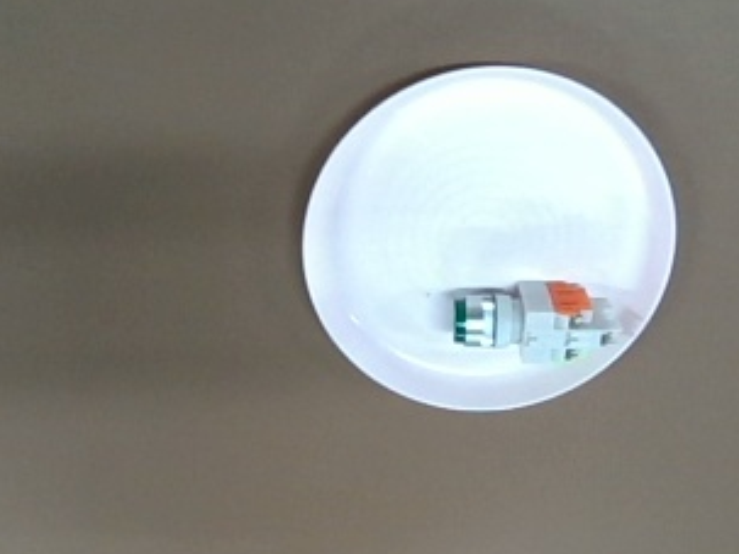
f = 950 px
**Question:** Can you estimate how far pixel x=718, y=32 is from pixel x=125, y=330 in cm? Answer in a sentence.
**Answer:** From pixel x=125, y=330 to pixel x=718, y=32 it is 33.6 centimetres.

**Question:** Report the depth value at pixel x=557, y=267. (in cm) Answer in a sentence.
**Answer:** Along the camera's viewing axis, pixel x=557, y=267 is 49.5 centimetres out.

**Question:** Pick the farther one: pixel x=549, y=198 or pixel x=552, y=506. Answer in a sentence.
**Answer:** Between pixel x=552, y=506 and pixel x=549, y=198, the one that lies farther from the camera is pixel x=552, y=506.

**Question:** Which sits closer to the camera, pixel x=718, y=32 or pixel x=186, y=430, in this frame? Answer in a sentence.
**Answer:** Out of pixel x=718, y=32 and pixel x=186, y=430, closest to the camera is pixel x=718, y=32.

**Question:** What depth does the camera see pixel x=271, y=181 at in cm? Answer in a sentence.
**Answer:** From the viewpoint of this photo, pixel x=271, y=181 is 48.2 centimetres away.

**Question:** Looking at this photo, what's the depth of pixel x=125, y=330 in cm? Answer in a sentence.
**Answer:** The range from the camera to pixel x=125, y=330 is 51.7 centimetres.

**Question:** Could you work out the distance between pixel x=186, y=430 and pixel x=271, y=181 in cm? Answer in a sentence.
**Answer:** A straight line from pixel x=186, y=430 to pixel x=271, y=181 would be 16.1 centimetres long.

